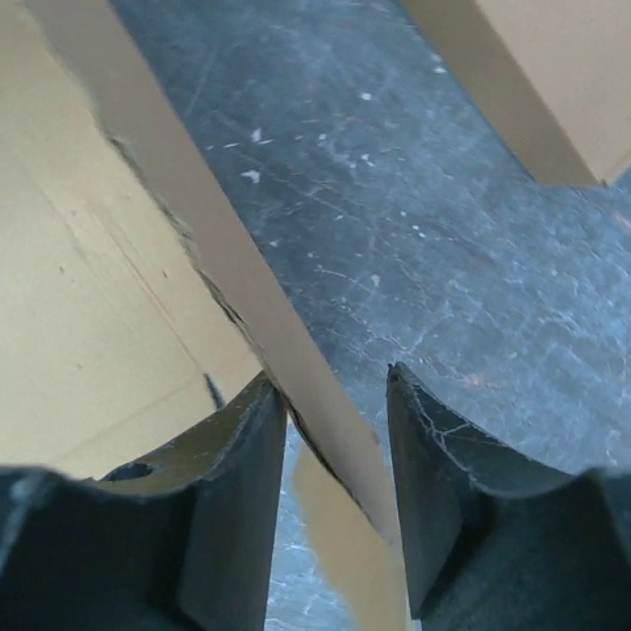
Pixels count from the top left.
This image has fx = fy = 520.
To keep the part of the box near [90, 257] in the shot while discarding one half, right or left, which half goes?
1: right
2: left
1
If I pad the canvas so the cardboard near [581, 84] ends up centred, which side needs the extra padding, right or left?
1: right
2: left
1
